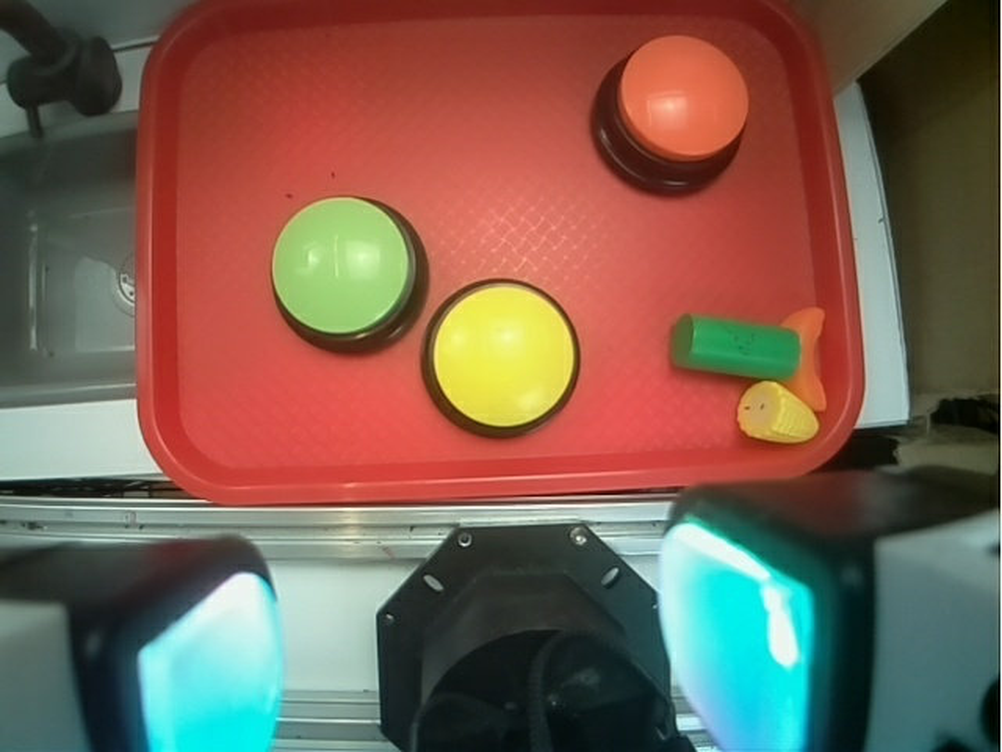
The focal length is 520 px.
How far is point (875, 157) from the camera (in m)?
0.313
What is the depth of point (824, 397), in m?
0.291
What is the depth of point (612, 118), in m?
0.278
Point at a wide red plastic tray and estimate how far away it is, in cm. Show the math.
Pixel: (484, 455)
Endpoints: (138, 253), (852, 253)
Span in the image = 852 - 138 = 714 px
True span ≈ 41.0 cm
Distance from the camera = focal length * true span / span in the image = 520 * 41.0 / 714 = 29.9 cm
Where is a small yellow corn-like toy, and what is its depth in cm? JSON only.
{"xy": [777, 415], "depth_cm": 27.3}
